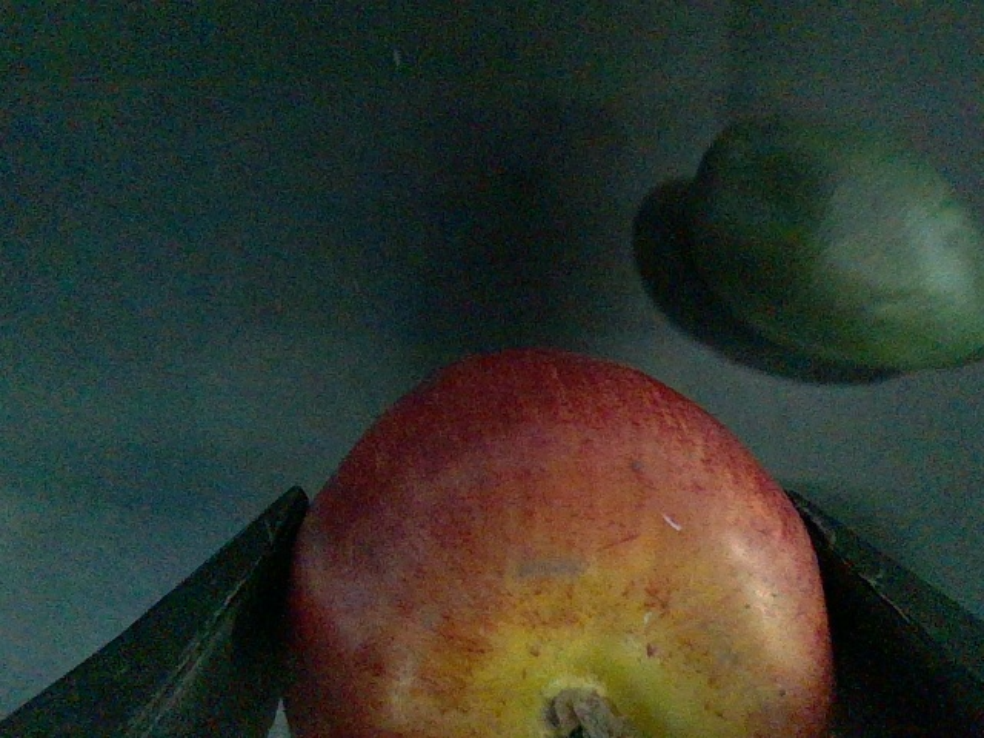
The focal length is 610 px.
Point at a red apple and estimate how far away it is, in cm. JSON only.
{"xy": [561, 538], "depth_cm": 6.4}
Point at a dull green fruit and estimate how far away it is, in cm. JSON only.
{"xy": [838, 248], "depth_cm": 16.4}
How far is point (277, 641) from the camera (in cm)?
8.1
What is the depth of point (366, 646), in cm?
6.6
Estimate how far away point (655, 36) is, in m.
0.214
